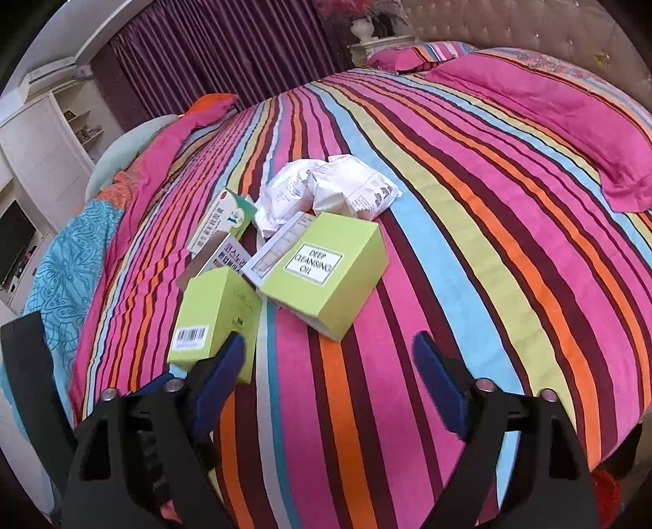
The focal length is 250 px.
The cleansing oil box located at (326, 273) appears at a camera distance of 16.5 cm.
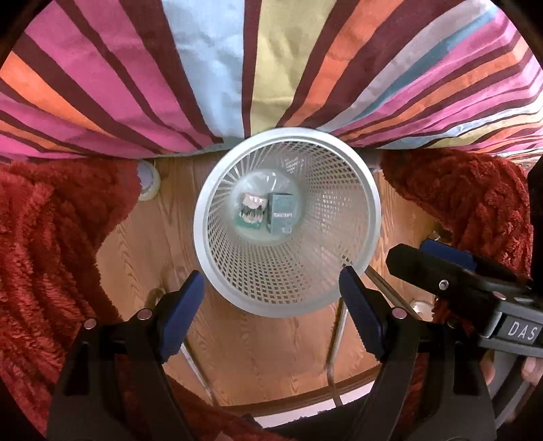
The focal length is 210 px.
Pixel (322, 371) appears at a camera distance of 65.4 cm.
